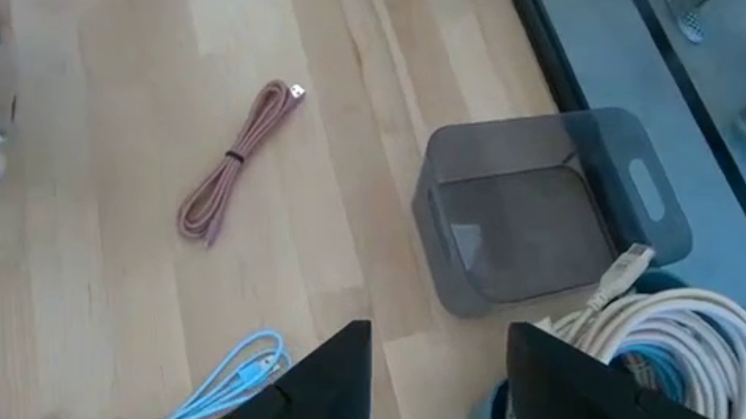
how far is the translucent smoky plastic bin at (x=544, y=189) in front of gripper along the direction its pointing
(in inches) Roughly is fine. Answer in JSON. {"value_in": 15}
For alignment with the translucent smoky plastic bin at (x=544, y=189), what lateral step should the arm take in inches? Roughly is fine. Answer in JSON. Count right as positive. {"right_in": 5}
